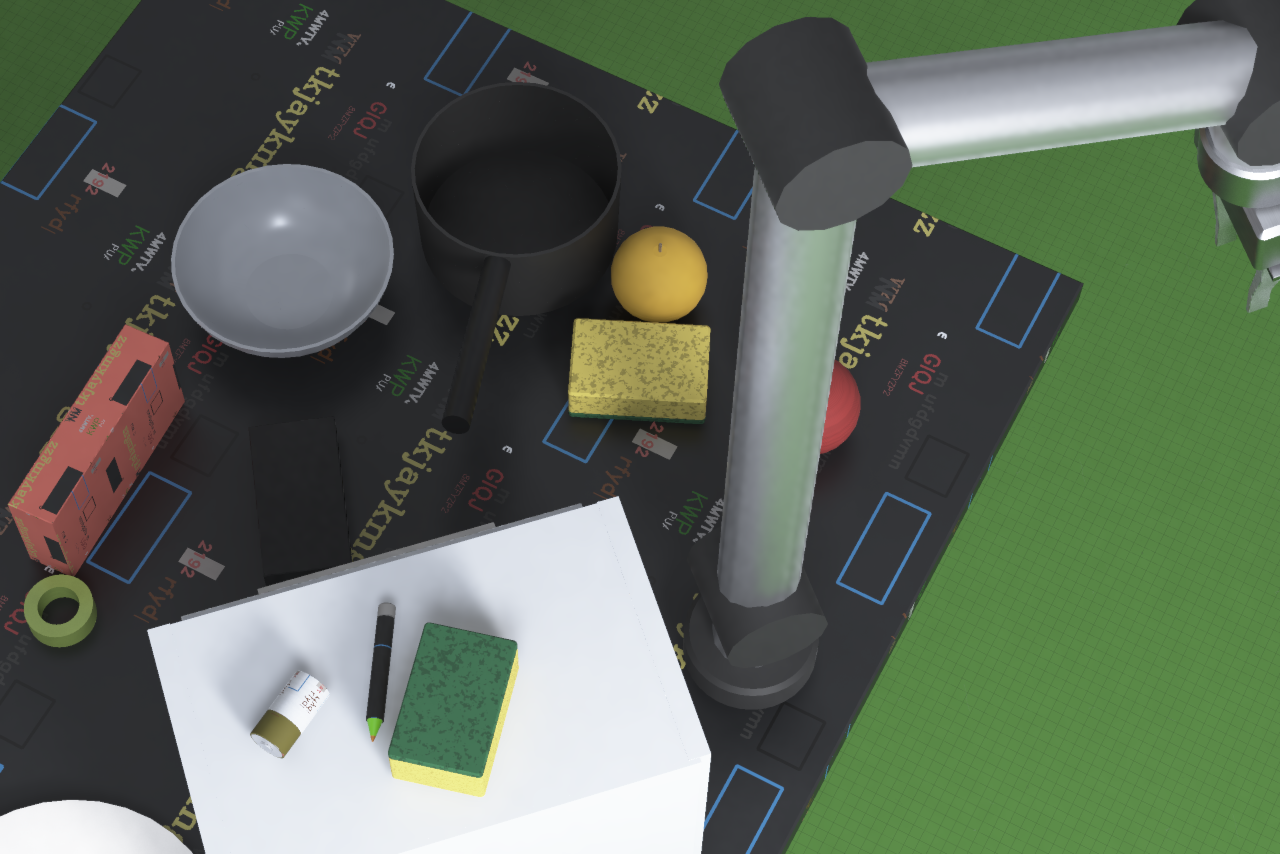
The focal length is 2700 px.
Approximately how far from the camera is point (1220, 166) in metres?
1.63

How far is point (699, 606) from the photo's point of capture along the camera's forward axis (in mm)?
2066

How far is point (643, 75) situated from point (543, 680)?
6.179ft

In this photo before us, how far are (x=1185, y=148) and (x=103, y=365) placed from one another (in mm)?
1794

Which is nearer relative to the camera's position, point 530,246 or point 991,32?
point 530,246

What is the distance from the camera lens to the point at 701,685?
6.762 feet

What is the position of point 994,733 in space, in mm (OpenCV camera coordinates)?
(403, 349, 3076)

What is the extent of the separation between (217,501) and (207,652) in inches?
16.66

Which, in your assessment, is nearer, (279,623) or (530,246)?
(279,623)

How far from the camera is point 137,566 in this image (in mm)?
2114

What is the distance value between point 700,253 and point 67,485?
53.8 cm

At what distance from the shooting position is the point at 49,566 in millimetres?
2111

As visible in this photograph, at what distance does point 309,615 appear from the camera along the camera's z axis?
174.5cm

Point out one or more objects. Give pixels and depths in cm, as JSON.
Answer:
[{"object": "sponge", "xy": [639, 371], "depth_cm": 216.0}, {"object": "battery", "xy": [289, 714], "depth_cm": 168.5}]

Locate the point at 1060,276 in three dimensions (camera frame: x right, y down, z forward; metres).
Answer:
(0.350, -0.125, 2.253)

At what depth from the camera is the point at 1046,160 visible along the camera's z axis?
135.82 inches

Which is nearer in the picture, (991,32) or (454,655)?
(454,655)

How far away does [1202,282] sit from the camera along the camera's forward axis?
3366 mm
